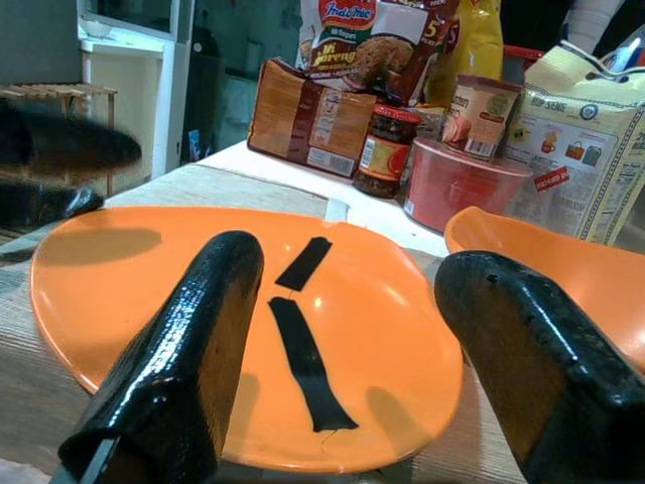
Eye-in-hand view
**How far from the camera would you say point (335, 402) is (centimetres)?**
17.7

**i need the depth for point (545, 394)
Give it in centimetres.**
6.6

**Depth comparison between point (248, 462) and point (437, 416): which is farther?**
point (437, 416)

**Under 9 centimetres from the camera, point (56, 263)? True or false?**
false

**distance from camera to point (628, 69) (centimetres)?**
50.3

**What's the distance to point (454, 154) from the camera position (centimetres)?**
43.4

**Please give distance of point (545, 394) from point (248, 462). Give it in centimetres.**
10.1

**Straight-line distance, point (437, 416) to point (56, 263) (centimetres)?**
20.6

